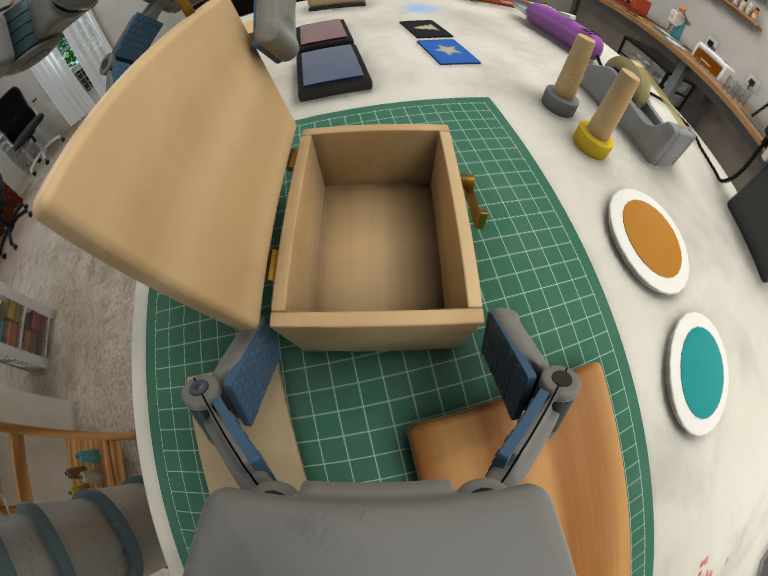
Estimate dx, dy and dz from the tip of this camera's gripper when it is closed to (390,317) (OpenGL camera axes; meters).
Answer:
(0.004, 0.010, 0.027)

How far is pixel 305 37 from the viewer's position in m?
0.28

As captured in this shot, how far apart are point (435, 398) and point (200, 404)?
107 mm

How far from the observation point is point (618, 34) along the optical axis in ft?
3.86

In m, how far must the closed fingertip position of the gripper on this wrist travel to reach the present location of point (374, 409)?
0.04

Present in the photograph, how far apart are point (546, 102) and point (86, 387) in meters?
1.89

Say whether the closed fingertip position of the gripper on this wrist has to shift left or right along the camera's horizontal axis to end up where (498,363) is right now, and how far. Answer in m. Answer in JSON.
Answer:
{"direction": "right", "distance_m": 0.049}

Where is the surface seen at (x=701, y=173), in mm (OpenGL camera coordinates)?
(419, 151, -222)

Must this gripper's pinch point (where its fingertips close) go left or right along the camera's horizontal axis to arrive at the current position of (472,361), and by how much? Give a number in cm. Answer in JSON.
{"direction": "right", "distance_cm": 4.8}

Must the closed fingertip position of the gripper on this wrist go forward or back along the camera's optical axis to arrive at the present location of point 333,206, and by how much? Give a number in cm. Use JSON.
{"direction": "forward", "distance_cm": 4.7}

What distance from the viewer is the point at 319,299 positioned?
15.9 centimetres

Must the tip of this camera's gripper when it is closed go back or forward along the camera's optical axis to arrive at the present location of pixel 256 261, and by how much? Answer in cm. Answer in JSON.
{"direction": "back", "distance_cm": 2.9}

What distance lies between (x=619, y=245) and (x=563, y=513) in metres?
0.18

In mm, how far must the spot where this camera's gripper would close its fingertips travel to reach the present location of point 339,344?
19

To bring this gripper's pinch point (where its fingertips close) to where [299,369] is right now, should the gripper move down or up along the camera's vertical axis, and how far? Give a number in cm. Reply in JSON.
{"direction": "down", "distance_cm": 2.1}

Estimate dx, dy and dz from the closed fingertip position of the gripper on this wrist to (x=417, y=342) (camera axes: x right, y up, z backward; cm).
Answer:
(1.7, -0.3, 0.0)

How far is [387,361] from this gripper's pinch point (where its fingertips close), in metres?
0.02

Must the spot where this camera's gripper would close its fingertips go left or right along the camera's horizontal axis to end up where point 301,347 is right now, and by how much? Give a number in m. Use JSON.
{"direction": "left", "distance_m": 0.038}

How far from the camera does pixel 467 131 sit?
215 millimetres

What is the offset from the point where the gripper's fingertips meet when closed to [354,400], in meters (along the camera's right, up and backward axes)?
(-0.013, -0.035, -0.009)
